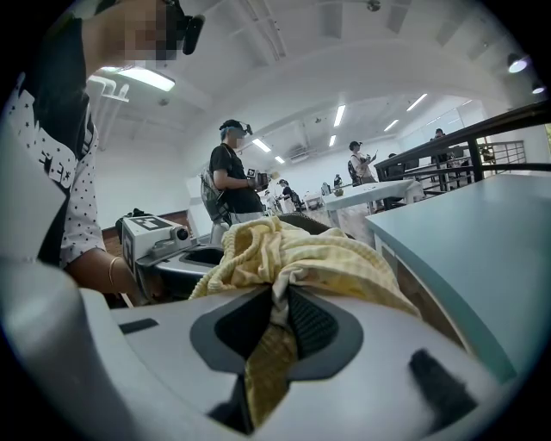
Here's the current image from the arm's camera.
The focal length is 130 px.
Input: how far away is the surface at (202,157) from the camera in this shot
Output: Depth: 236.3 centimeters.
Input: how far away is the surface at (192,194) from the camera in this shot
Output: Depth: 273.4 centimeters.
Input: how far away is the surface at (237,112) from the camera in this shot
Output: Depth: 194.3 centimeters.
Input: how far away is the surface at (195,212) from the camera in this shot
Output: Depth: 276.4 centimeters.
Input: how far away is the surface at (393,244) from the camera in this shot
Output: Depth: 20.6 centimeters.
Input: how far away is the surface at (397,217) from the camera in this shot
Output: Depth: 27.4 centimeters.
